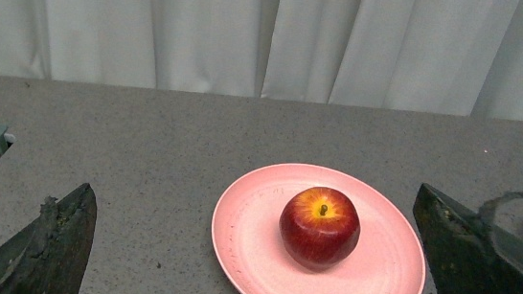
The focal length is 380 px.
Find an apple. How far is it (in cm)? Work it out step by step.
Pixel: (319, 225)
Edges: (301, 191), (336, 261)
Size in pixels = sqrt((336 - 301)**2 + (261 - 191)**2) = 78 px
True size ~ 7.6 cm
Distance = focal length * true size / size in pixels = 380 * 7.6 / 78 = 37.0 cm
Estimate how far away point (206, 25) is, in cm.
66.2
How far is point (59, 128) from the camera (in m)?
0.620
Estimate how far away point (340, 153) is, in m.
0.597
